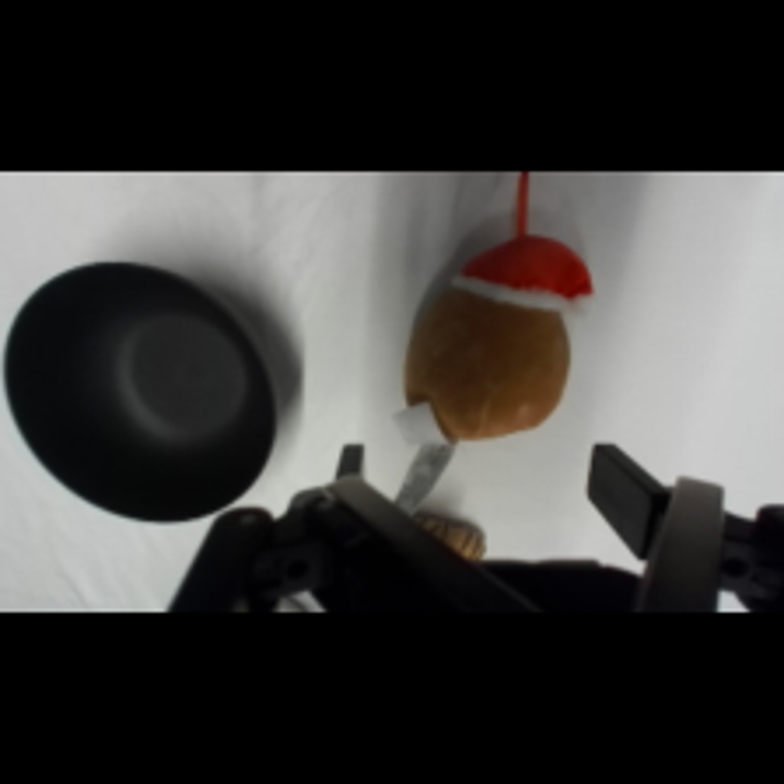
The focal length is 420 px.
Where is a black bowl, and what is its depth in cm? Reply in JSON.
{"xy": [134, 386], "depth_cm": 32.4}
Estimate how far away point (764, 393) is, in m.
0.31
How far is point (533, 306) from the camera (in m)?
0.24
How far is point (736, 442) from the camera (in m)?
0.32
